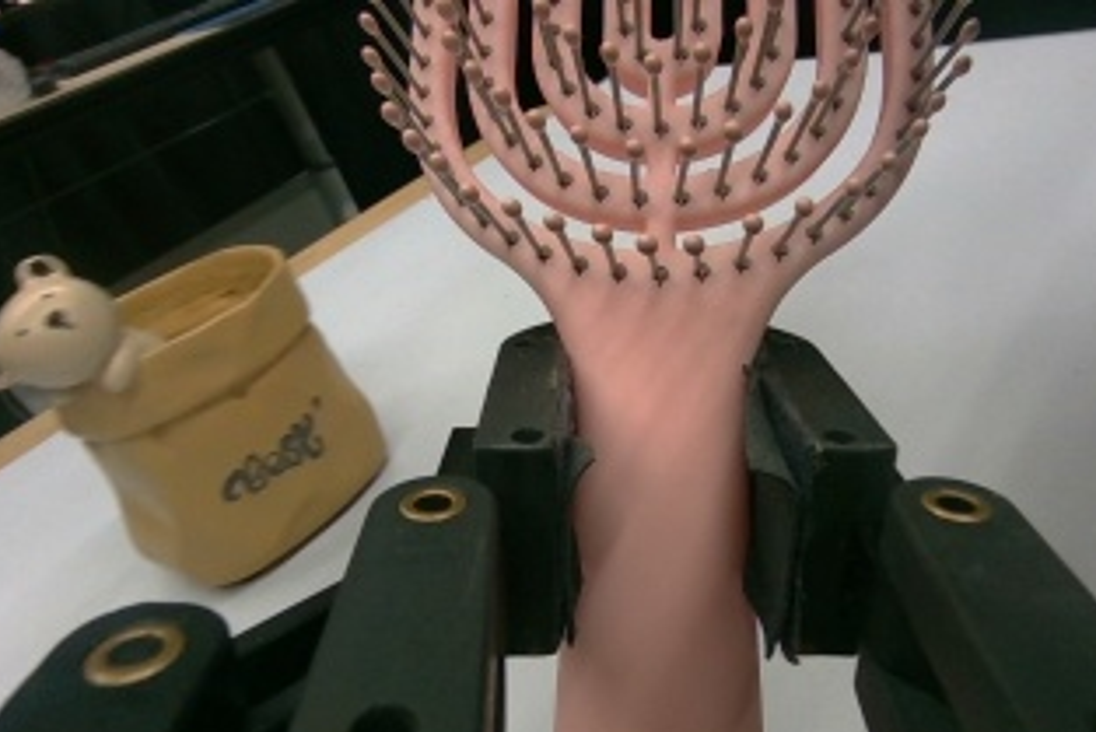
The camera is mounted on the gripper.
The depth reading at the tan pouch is twenty-two centimetres.
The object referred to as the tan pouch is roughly ten centimetres long.
